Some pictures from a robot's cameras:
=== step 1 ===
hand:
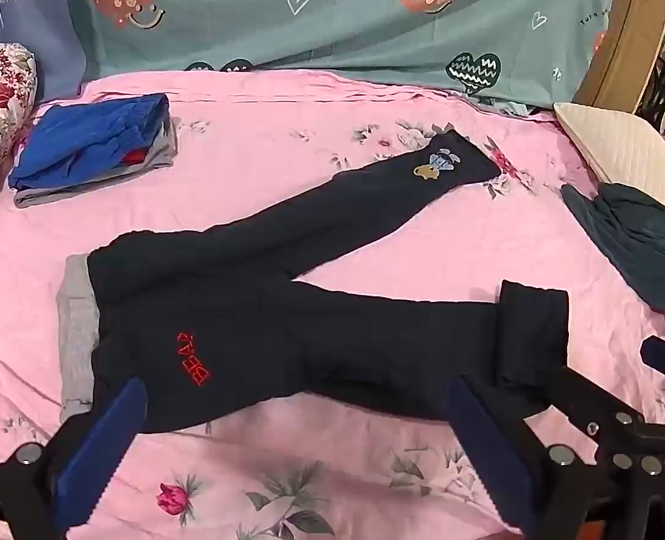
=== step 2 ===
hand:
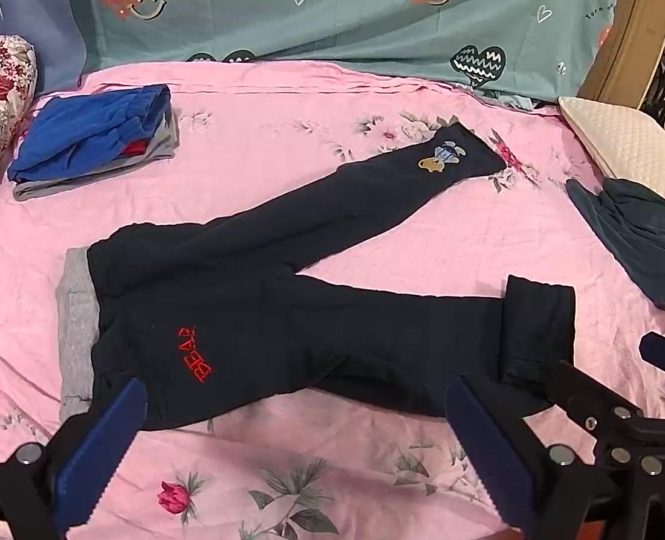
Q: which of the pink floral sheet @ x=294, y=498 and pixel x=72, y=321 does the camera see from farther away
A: Pixel x=72, y=321.
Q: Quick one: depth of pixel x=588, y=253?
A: 21 in.
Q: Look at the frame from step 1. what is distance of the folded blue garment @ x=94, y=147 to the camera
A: 16 in.
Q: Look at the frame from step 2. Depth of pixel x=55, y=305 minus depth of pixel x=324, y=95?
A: -12 in.
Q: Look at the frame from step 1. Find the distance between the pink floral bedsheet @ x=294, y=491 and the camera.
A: 10 in.
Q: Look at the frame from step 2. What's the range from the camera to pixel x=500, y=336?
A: 15 in.
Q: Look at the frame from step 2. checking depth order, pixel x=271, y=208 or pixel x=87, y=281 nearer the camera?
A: Pixel x=87, y=281.
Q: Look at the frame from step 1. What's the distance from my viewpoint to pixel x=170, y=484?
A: 9 in.
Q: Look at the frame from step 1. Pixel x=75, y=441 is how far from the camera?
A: 3 in.
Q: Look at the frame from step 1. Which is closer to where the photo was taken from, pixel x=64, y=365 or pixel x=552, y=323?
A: Pixel x=64, y=365.
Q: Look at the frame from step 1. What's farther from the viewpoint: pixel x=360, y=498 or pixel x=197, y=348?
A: Pixel x=197, y=348.
